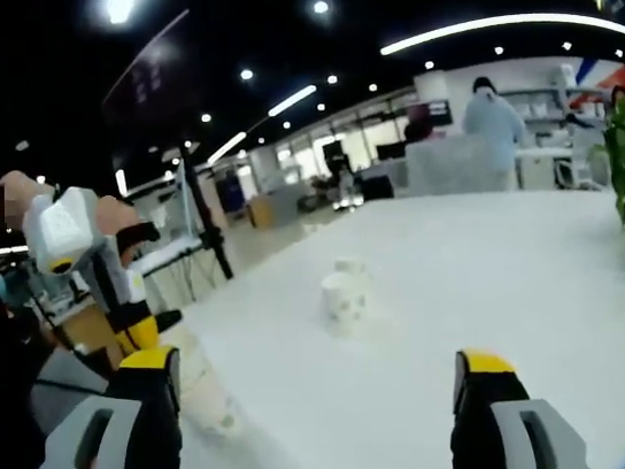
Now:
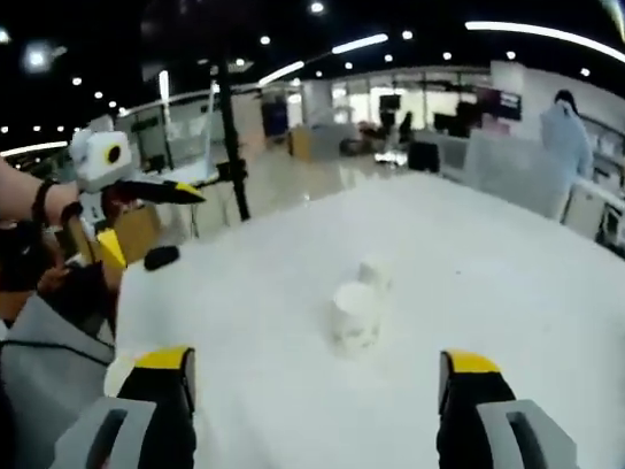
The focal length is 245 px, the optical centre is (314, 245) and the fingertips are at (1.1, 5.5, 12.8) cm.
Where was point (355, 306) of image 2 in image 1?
[340, 285]
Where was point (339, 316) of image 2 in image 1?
[331, 297]
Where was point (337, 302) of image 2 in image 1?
[325, 286]
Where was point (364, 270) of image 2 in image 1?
[341, 264]
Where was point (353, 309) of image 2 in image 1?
[339, 287]
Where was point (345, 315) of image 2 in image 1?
[335, 294]
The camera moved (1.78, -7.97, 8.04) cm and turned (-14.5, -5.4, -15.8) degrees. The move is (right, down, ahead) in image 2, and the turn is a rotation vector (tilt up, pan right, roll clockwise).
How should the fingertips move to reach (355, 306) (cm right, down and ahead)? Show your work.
Same point in image 1: (340, 285)
Lens distortion: small
Without the rotation = (340, 285) rotated by (14.5, 5.4, 15.8) degrees = (360, 232)
Disparity in y = 232 - 306 = -74 px
Pixels from centre = 232 - 245 = -13 px
Depth = (focal length × move down - pixels from centre × move ahead) / disparity = (245 × (-7.97) - (-13) × 8.04) / (-74) = (-1952.65 - (-104.52)) / (-74) = -1848.13 / (-74) = 25.0 cm
Right of the camera ≈ 4.3 cm
Down from the camera ≈ 6.4 cm
Offset = (right, down, depth) - fingertips = (4.3, 6.4, 25.0) - (1.1, 5.5, 12.8) = (3.2, 0.9, 12.2) cm
Is that point where the fingertips would close? no
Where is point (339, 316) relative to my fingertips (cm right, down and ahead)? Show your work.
Same point in image 1: (331, 297)
Lens distortion: small
Without the rotation = (331, 297) rotated by (14.5, 5.4, 15.8) degrees = (347, 241)
Disparity in y = 241 - 316 = -75 px
Pixels from centre = 241 - 245 = -4 px
Depth = (focal length × move down - pixels from centre × move ahead) / disparity = (245 × (-7.97) - (-4) × 8.04) / (-75) = (-1952.65 - (-32.16)) / (-75) = -1920.49 / (-75) = 25.6 cm
Right of the camera ≈ 2.7 cm
Down from the camera ≈ 7.7 cm
Offset = (right, down, depth) - fingertips = (2.7, 7.7, 25.6) - (1.1, 5.5, 12.8) = (1.6, 2.2, 12.8) cm
Is that point where the fingertips would close? no
